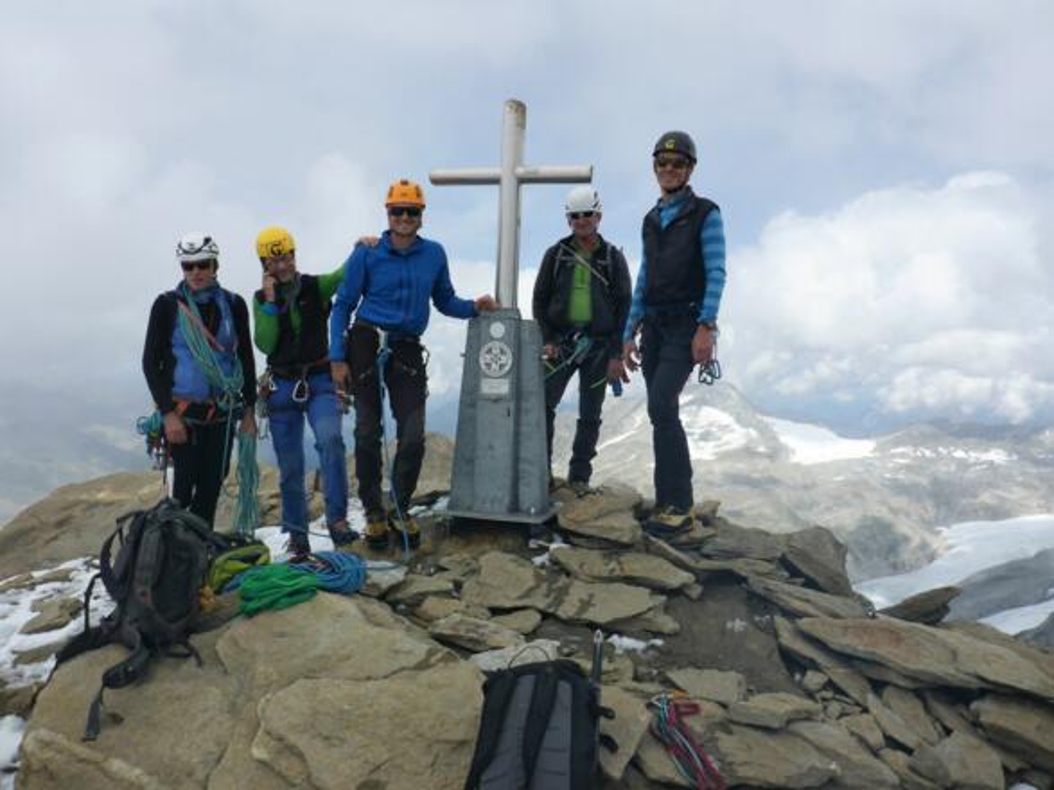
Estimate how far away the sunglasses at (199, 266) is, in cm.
402.0
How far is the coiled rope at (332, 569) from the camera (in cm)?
382.0
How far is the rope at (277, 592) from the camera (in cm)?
355.0
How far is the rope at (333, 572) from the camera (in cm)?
382.0
